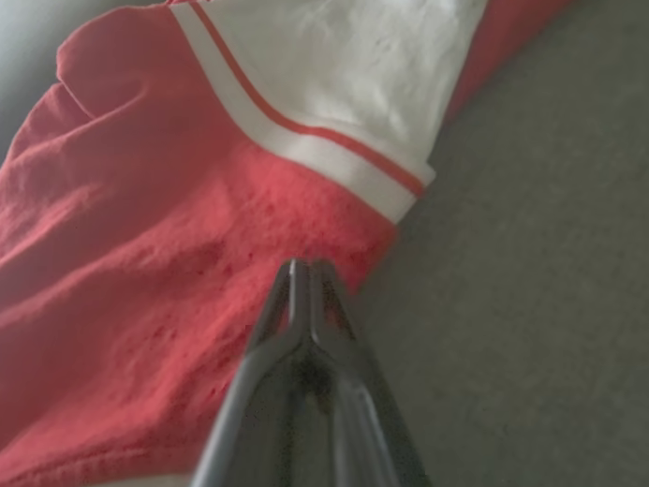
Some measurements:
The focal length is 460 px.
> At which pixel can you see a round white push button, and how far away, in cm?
Not in the image.
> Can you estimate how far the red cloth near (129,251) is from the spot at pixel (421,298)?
8.7 centimetres.
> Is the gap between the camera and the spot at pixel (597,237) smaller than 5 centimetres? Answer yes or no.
No.
